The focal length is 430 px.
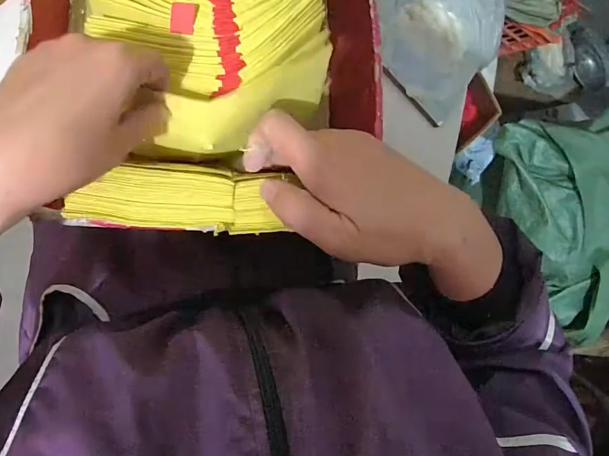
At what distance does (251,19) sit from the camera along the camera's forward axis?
270 millimetres

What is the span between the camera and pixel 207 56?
26.6 cm

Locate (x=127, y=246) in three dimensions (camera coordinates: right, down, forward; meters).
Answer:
(-0.159, 0.018, 0.363)

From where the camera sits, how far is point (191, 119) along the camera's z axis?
268 millimetres

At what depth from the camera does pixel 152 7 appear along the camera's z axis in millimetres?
250

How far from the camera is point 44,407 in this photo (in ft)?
0.566

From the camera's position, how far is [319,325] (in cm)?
25.1

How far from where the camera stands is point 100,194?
0.246 m

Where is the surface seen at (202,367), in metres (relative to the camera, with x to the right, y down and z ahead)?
(-0.051, 0.075, 0.214)

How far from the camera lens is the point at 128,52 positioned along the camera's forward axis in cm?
17.9

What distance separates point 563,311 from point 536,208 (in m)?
0.238

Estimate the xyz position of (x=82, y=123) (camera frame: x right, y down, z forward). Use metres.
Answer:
(-0.095, -0.046, 0.164)

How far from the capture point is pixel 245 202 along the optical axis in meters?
0.282
